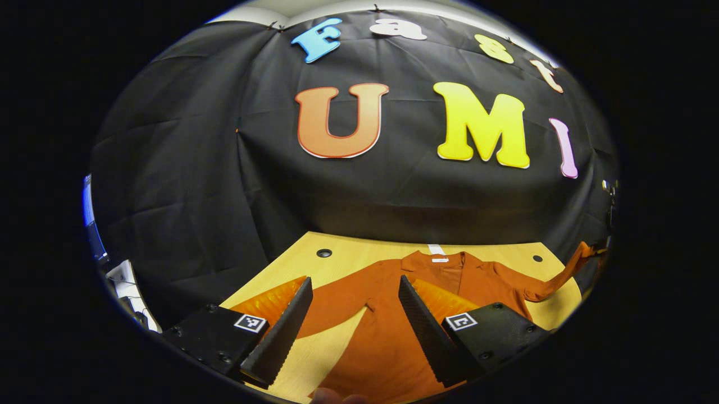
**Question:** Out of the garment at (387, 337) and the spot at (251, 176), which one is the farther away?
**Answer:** the spot at (251, 176)

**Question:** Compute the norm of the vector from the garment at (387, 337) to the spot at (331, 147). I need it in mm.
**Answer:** 573 millimeters

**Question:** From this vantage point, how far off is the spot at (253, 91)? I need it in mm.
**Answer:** 487 millimeters

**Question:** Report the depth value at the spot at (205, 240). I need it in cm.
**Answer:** 50.1 centimeters

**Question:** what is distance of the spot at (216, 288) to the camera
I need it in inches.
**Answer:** 20.5 inches

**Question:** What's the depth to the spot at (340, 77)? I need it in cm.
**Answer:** 45.4 centimeters

